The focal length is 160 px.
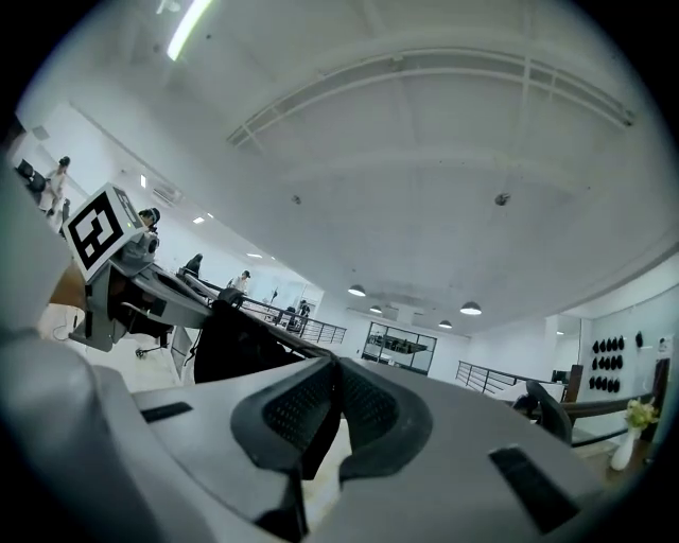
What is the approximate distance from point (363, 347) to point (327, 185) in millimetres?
6726

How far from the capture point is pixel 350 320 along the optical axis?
25.124ft

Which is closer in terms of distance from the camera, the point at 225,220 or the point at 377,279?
the point at 225,220

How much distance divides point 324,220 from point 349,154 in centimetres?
169.5

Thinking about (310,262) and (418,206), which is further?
(310,262)

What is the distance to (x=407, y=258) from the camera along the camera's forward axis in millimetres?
3925

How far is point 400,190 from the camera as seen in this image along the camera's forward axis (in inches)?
95.74

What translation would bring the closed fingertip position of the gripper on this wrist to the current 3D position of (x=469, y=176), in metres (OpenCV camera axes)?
(1.899, -1.524, 1.608)

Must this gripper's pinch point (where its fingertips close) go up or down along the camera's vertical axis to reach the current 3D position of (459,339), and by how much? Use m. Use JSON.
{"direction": "down", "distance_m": 2.483}

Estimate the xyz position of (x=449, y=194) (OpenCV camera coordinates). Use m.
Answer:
(1.778, -1.344, 2.118)

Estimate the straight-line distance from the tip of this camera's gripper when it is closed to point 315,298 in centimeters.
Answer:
620.3

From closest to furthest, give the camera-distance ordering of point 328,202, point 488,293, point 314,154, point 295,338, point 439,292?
point 295,338 < point 314,154 < point 328,202 < point 488,293 < point 439,292

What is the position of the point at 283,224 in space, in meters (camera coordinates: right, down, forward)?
(-1.255, -1.218, 3.437)

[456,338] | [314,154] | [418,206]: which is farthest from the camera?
[456,338]

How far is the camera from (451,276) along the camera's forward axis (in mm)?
3834

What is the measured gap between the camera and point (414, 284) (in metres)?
4.92

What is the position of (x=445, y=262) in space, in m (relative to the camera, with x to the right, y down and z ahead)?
(2.599, -0.376, 3.507)

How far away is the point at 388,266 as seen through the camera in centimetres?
457.4

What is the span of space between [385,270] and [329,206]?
2.64 metres

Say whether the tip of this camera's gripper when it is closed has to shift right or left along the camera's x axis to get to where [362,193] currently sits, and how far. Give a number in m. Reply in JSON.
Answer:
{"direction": "right", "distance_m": 0.434}

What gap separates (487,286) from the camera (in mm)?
3533

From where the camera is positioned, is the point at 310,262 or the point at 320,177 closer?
the point at 320,177

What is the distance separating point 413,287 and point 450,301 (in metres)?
1.47

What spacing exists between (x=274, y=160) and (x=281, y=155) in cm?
21.1

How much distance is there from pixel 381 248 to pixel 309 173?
2.43 metres

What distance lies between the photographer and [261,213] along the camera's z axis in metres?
2.99

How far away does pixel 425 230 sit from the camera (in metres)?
2.97
